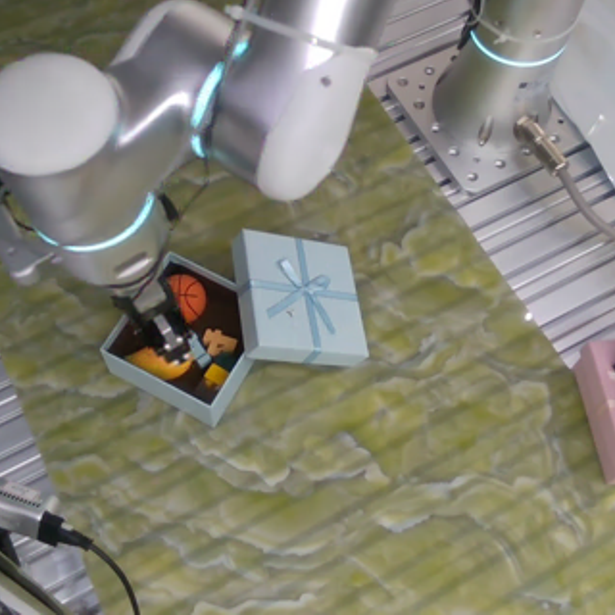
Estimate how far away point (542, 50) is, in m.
1.06
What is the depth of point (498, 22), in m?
1.04
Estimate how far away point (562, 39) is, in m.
1.06
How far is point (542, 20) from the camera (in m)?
1.01
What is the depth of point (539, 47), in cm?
105.5
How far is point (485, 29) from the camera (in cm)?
106.9
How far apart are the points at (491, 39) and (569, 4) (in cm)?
10.3
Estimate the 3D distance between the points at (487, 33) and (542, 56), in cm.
7.4
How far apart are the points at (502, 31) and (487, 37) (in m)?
0.03
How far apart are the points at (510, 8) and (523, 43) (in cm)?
5.2
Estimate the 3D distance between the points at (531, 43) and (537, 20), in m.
0.04
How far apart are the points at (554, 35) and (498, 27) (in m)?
0.07
